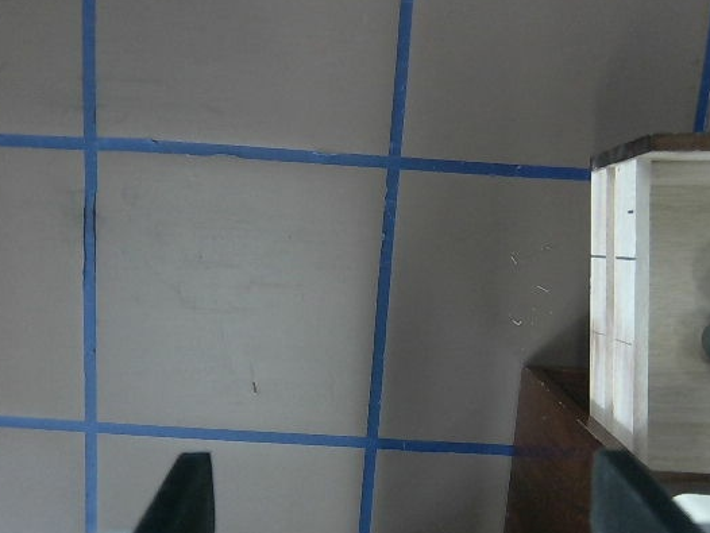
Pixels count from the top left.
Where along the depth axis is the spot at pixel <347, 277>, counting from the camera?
I'd estimate 51 centimeters.

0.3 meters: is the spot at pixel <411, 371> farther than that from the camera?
Yes.

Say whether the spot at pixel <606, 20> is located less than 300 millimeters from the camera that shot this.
No.

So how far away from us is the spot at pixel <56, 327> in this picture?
That's 51 centimeters.

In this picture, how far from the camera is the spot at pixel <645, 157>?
Roughly 37 centimeters.

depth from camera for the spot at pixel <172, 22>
The camera is 49 centimeters from the spot at pixel <172, 22>.

